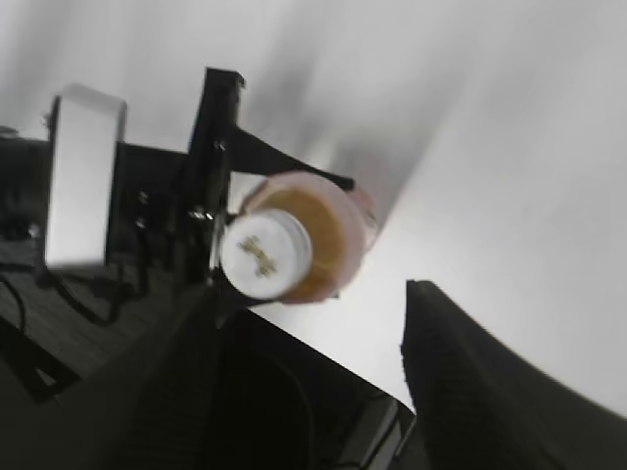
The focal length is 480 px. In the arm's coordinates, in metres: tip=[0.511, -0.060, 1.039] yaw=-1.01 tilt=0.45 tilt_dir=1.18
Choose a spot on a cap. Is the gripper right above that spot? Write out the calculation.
Cap: pixel (265, 251)
Going straight down, the gripper lands at: (368, 257)
Gap right in the image ≈ -0.026 m
Gap up in the image ≈ 0.012 m
Image right, in the arm's axes = (cos(yaw), sin(yaw)) = (cos(-1.01), sin(-1.01)) = (0.532, -0.847)
Image up, in the arm's axes = (-sin(yaw), cos(yaw)) = (0.847, 0.532)
Move = gap right · image right + gap up · image up = -0.026 · (0.532, -0.847) + 0.012 · (0.847, 0.532) = (-0.004, 0.028) m
New position = tip + move = (0.511, -0.060) + (-0.004, 0.028) = (0.507, -0.032) m
Length of the move = √((-0.004)² + 0.028²) = 0.028 m
Lined up (within 0.02 m)? 0.028 ≥ 0.02, so no
